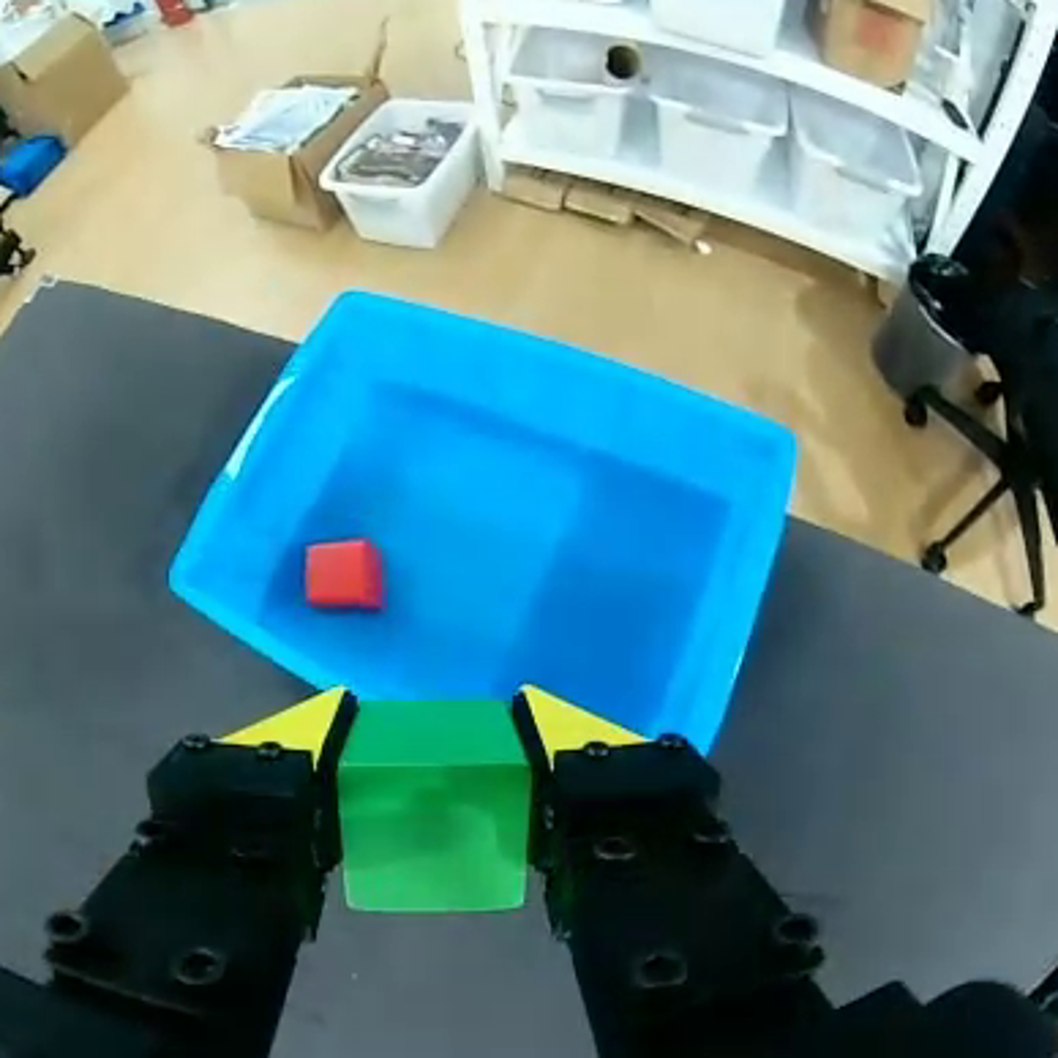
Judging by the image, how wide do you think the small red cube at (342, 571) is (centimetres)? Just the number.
3.4
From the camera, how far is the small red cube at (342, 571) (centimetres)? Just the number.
25.7
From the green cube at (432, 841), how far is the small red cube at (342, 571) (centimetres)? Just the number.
17.7
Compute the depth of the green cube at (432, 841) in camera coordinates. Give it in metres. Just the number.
0.087
